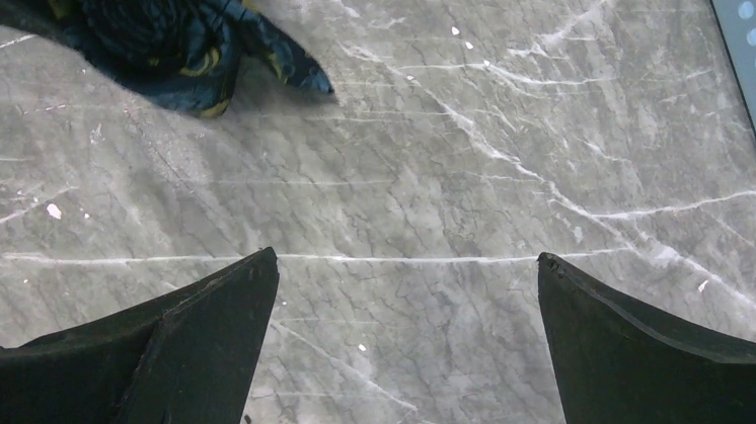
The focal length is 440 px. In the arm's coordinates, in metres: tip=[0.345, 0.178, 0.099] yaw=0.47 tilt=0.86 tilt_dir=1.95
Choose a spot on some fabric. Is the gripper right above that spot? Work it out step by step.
Fabric: at (161, 23)
Where the gripper would land: (394, 239)
Gap right in the image ≈ -0.097 m
Gap up in the image ≈ 0.094 m
Image right, in the arm's axes = (cos(yaw), sin(yaw)) = (cos(0.47), sin(0.47)) = (0.892, 0.453)
Image up, in the arm's axes = (-sin(yaw), cos(yaw)) = (-0.453, 0.892)
Move = gap right · image right + gap up · image up = -0.097 · (0.892, 0.453) + 0.094 · (-0.453, 0.892) = (-0.129, 0.040) m
Goal = tip + move = (0.345, 0.178) + (-0.129, 0.040) = (0.216, 0.218) m
Length of the move = √((-0.129)² + 0.040²) = 0.135 m
Lined up (within 0.02 m)? 0.135 ≥ 0.02, so no
